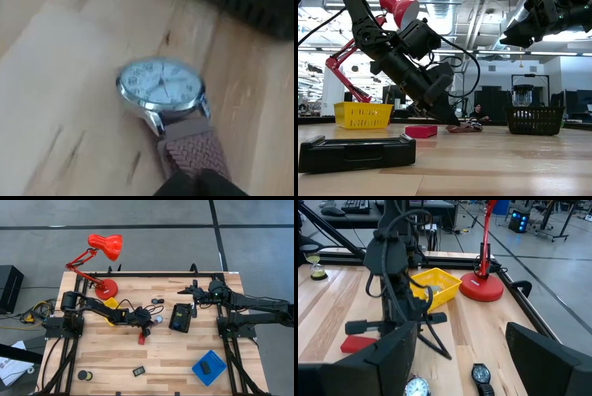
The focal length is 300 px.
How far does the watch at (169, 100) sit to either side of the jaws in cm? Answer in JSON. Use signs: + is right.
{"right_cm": -1.0}

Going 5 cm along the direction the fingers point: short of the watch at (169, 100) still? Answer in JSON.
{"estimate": false}

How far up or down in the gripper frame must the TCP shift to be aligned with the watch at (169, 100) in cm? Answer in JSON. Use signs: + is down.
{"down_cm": -2.6}

